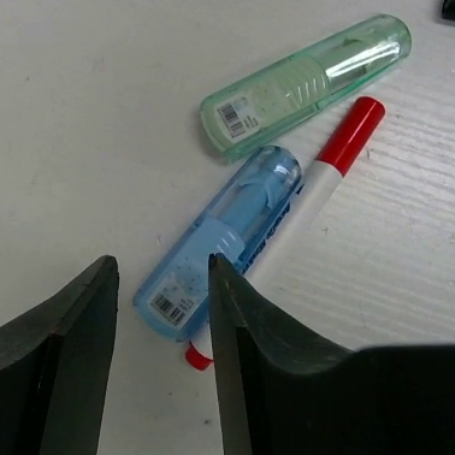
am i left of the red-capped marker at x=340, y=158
yes

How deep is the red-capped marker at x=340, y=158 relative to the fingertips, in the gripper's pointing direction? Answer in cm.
5.3

